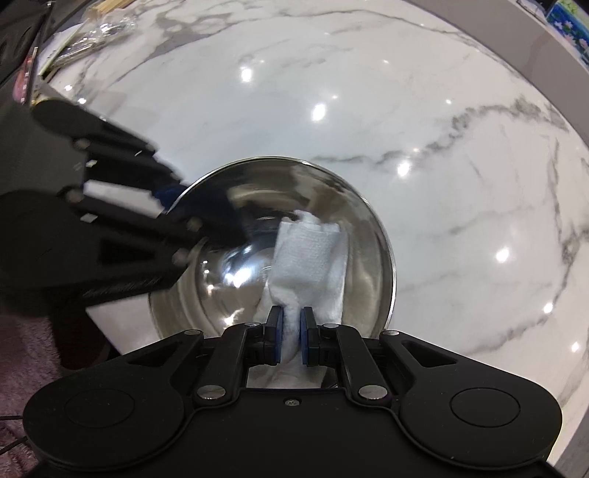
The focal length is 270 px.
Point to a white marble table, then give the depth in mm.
<459, 183>, 215 mm
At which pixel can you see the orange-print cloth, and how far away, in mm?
I can't find the orange-print cloth in this picture.
